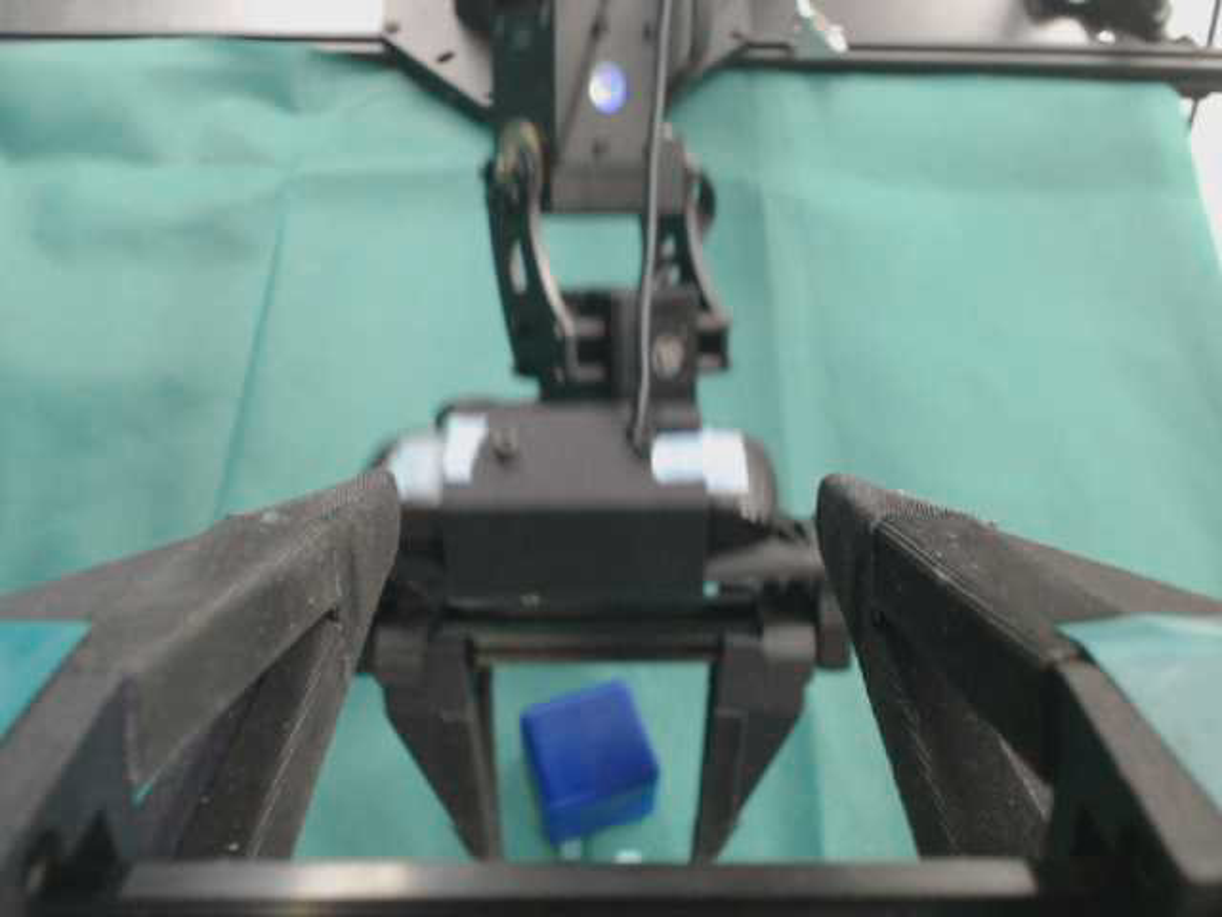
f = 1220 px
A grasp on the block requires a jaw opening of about 1.6 inches.
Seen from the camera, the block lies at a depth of 15.4 inches.
